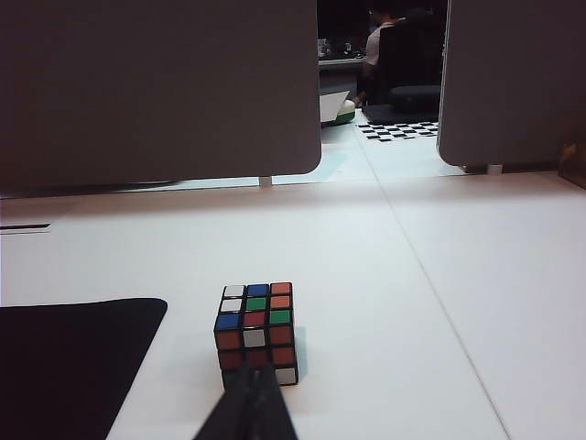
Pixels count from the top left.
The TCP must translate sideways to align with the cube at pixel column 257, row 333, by one inch left.
